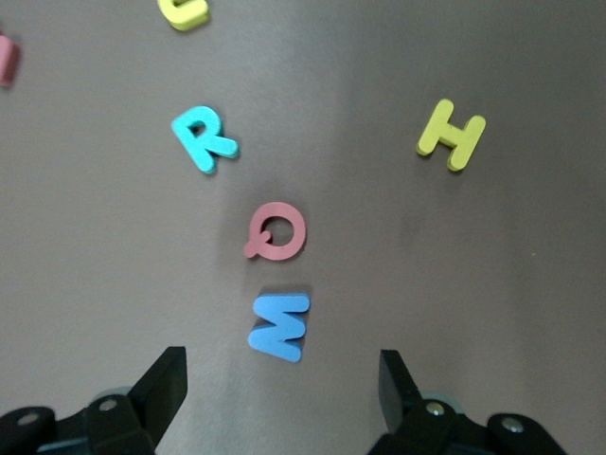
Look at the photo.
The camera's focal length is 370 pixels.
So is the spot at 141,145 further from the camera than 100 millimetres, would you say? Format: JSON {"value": true}
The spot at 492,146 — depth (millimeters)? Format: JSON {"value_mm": 213}
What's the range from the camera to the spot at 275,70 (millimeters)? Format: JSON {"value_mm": 212}
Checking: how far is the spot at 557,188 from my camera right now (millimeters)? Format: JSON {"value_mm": 213}
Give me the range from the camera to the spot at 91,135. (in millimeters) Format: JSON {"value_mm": 213}
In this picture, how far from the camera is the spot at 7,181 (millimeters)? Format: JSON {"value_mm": 214}
